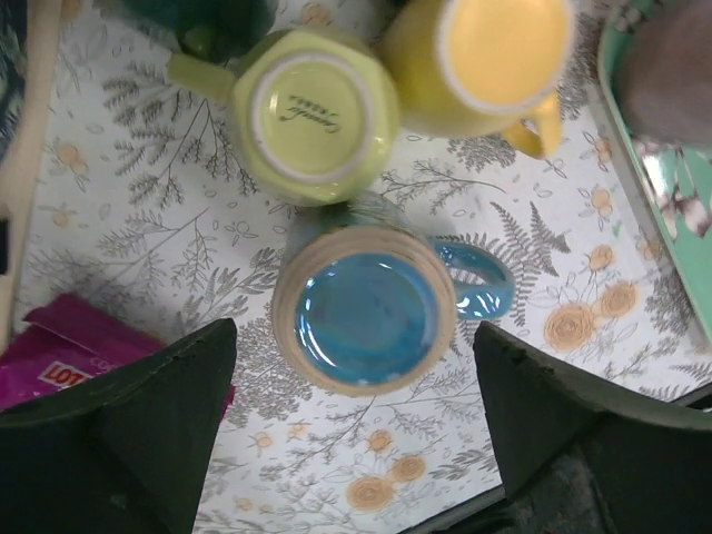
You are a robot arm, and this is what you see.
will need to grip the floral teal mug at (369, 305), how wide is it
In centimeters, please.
8.3
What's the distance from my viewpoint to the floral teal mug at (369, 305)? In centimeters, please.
18.5
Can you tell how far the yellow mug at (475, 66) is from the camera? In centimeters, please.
17.0
